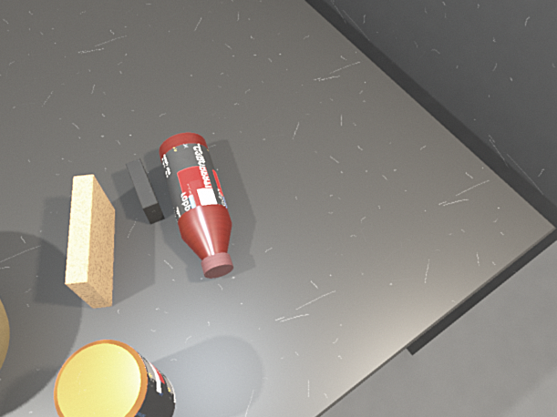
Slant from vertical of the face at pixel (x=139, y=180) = 90°
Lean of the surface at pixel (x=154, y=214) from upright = 0°
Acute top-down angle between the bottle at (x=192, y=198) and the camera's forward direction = 20°
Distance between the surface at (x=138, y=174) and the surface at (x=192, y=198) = 3.0in
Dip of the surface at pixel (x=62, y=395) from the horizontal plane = 2°
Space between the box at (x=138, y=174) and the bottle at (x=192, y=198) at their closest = 0.5in
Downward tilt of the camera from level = 62°
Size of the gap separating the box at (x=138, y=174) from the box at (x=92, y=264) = 1.2in
